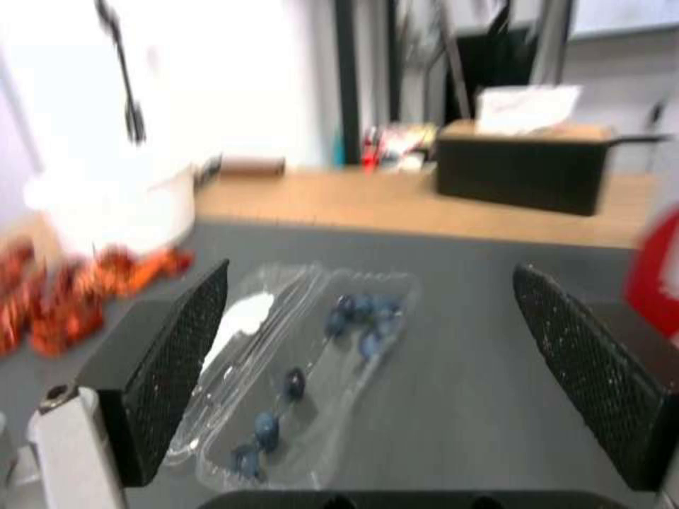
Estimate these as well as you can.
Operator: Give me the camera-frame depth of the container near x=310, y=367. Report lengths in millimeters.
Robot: approximately 330 millimeters
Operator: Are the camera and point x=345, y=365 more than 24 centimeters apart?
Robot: yep
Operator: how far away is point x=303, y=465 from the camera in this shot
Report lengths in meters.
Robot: approximately 0.255 meters
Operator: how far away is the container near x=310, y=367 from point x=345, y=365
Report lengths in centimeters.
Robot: approximately 3.3 centimeters
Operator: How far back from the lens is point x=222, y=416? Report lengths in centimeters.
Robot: approximately 29.8 centimeters
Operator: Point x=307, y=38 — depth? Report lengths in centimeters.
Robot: approximately 84.5 centimeters
